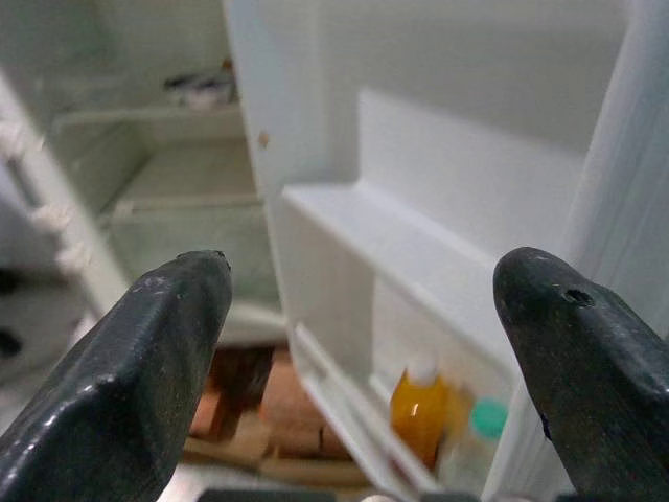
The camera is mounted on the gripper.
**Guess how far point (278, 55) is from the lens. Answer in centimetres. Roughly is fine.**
37 centimeters

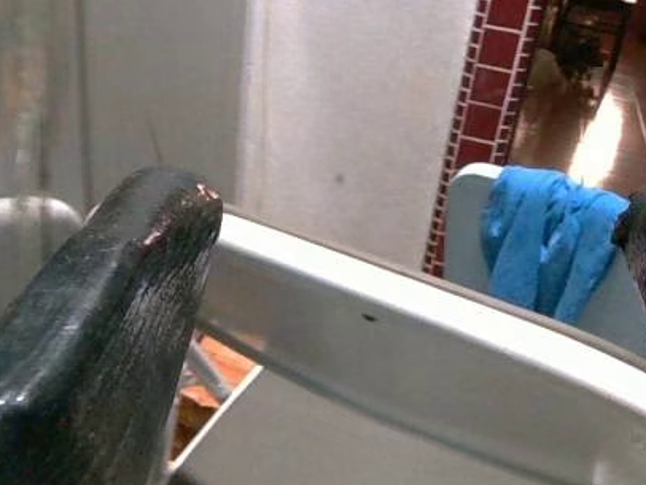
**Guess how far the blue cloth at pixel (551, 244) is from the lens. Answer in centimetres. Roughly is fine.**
64 centimeters

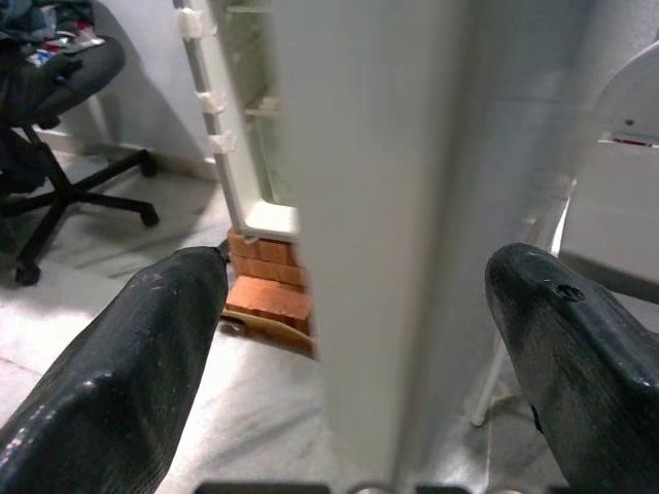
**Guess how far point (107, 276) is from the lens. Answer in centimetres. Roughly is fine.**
108 centimeters

